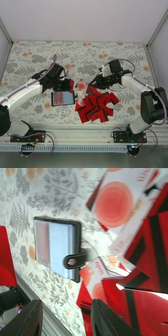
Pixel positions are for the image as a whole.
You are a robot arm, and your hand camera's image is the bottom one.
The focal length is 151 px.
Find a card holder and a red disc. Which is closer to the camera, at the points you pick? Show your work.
Card holder: at (56, 248), depth ≈ 27.8 cm
Red disc: at (114, 203), depth ≈ 18.0 cm
Comparison: 18.0 < 27.8
Answer: red disc
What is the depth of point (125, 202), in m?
0.169
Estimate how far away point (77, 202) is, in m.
0.231
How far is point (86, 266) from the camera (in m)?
0.238
